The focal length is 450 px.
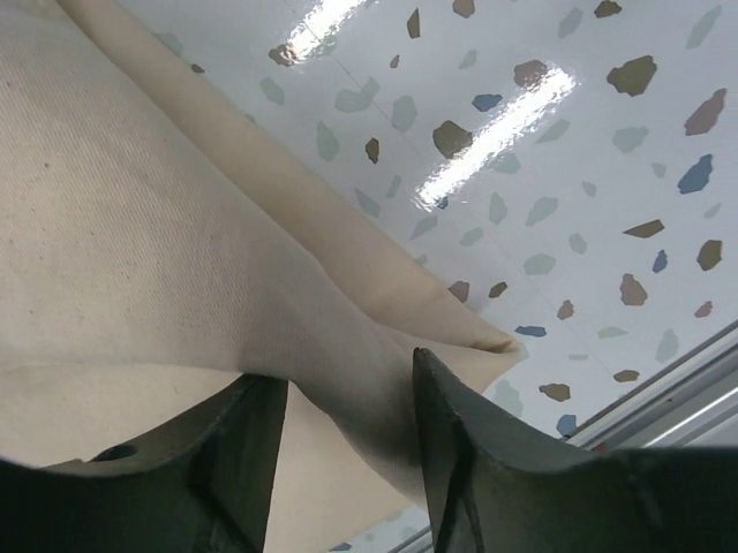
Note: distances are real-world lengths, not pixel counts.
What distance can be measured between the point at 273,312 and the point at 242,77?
0.10 meters

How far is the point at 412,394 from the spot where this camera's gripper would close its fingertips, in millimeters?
25

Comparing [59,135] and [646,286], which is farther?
[646,286]

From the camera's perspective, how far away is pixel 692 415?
0.845ft

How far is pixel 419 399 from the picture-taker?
12.5cm

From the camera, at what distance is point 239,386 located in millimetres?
109

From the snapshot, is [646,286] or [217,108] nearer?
[217,108]

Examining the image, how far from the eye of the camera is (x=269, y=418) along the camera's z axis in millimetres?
116

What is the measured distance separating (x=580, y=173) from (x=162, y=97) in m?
0.18

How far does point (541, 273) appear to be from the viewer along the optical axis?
219 mm

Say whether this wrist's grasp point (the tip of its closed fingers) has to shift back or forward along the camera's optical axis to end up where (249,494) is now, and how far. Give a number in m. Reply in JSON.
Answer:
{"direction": "back", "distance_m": 0.055}

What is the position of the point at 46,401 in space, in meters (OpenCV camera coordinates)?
(-0.140, 0.052, 0.189)

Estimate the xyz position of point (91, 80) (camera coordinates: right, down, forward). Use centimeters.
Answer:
(-8.1, -5.7, 12.6)

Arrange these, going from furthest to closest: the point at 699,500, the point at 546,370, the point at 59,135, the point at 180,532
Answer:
the point at 546,370, the point at 59,135, the point at 180,532, the point at 699,500

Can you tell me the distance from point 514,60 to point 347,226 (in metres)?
0.10

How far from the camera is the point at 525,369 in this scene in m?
0.24

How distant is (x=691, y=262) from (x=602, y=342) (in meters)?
0.06

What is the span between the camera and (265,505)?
110 millimetres

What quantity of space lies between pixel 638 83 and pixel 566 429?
184 millimetres

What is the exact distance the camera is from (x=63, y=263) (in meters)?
0.13

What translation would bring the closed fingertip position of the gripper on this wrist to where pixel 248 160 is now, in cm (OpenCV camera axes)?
(-4.5, -7.4, 3.7)

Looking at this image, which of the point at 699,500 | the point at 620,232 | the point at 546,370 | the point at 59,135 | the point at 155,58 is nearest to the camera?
the point at 699,500

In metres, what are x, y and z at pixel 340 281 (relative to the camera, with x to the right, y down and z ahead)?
(-0.016, 0.001, 0.205)

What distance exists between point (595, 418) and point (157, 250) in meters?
0.24

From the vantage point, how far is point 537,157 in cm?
19.6

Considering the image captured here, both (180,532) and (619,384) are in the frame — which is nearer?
(180,532)

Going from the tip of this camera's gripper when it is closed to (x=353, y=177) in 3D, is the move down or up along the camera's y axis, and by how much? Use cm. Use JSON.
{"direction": "up", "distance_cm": 6.9}
